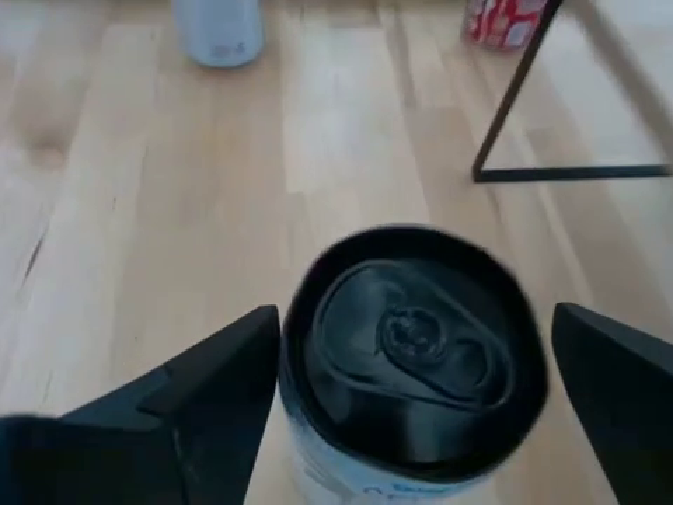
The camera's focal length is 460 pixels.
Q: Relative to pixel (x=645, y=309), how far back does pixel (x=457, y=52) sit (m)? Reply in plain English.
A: Pixel (x=457, y=52) is farther from the camera than pixel (x=645, y=309) by 0.130 meters.
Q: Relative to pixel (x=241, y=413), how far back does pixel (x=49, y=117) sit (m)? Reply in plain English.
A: Pixel (x=49, y=117) is farther from the camera than pixel (x=241, y=413) by 0.248 meters.
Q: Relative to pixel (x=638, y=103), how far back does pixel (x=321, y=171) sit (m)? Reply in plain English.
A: Pixel (x=321, y=171) is farther from the camera than pixel (x=638, y=103) by 0.154 meters.
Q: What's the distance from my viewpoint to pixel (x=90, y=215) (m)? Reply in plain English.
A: The depth of pixel (x=90, y=215) is 0.290 meters.
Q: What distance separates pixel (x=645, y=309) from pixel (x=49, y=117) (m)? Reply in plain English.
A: In the real scene, pixel (x=645, y=309) and pixel (x=49, y=117) are separated by 0.422 meters, point to point.
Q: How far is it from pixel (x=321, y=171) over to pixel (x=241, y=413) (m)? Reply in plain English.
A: Measured point to point, pixel (x=321, y=171) and pixel (x=241, y=413) are 0.250 meters apart.
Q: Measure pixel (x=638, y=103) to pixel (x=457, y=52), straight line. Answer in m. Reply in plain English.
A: The direct distance between pixel (x=638, y=103) and pixel (x=457, y=52) works out to 0.268 meters.
